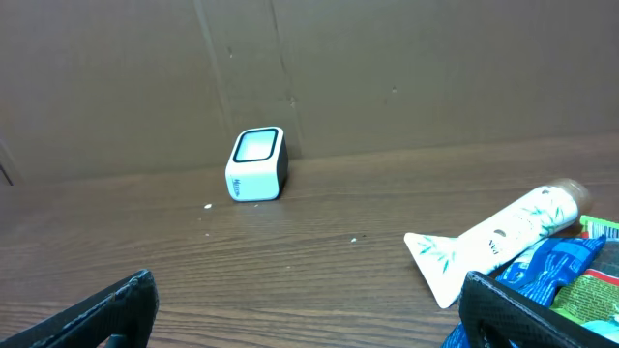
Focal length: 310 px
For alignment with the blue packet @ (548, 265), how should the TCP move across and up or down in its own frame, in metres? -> Right by 0.201 metres / down by 0.106 metres.
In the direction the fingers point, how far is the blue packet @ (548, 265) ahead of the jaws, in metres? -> 0.133 metres.
